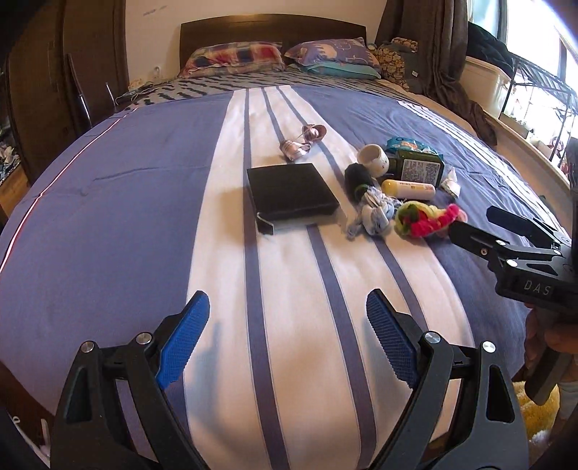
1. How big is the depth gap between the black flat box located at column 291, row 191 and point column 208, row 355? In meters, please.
0.080
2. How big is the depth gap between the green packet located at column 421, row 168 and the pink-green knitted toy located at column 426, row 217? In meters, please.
0.067
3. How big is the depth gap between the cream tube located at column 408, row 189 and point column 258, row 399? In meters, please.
0.121
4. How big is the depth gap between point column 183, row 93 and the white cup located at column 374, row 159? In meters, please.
0.513
